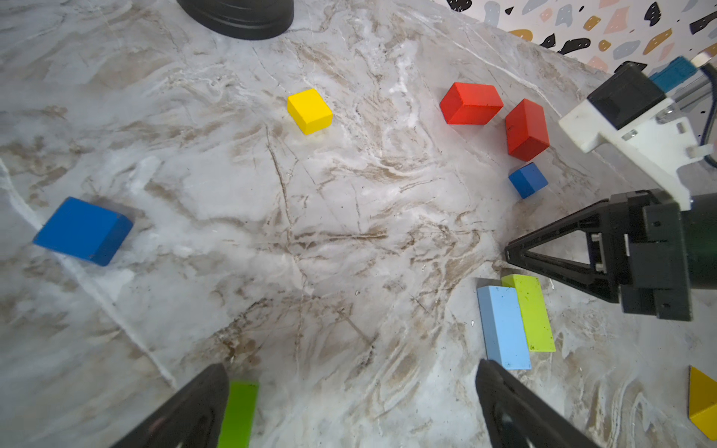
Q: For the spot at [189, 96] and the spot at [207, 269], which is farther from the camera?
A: the spot at [189, 96]
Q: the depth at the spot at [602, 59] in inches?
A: 19.3 in
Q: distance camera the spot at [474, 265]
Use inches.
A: 9.3 in
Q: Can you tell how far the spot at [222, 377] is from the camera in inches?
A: 3.6 in
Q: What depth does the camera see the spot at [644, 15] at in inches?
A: 16.9 in
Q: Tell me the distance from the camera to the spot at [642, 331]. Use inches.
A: 10.6 in
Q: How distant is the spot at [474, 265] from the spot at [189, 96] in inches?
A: 11.3 in
